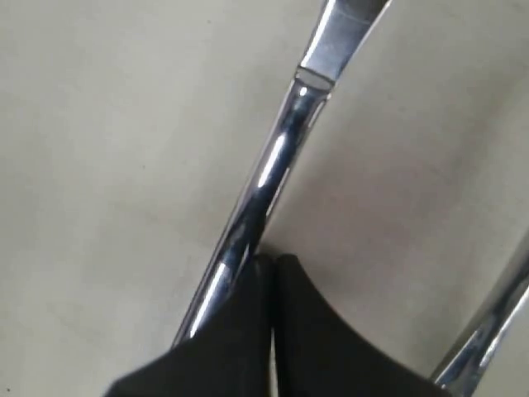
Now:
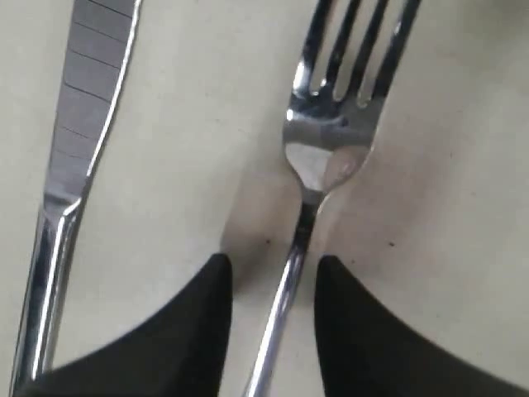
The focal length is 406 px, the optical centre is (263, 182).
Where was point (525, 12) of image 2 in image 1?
out of view
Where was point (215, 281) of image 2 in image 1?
on the gripper
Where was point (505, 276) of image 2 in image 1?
out of view
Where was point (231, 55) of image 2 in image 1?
out of view
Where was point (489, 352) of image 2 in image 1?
out of view
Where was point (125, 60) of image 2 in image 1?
out of view
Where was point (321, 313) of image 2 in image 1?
on the gripper
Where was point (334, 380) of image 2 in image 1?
on the gripper
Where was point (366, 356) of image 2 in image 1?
on the gripper
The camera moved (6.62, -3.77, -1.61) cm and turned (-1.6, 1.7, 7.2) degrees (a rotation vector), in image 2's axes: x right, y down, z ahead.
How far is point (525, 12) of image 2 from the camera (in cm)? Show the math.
Same point in image 1: out of view, so can't triangulate
Depth ≈ 10.6 cm
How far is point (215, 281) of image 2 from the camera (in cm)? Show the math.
Same point in image 1: it moves with the camera, so can't triangulate
Depth ≈ 9.7 cm
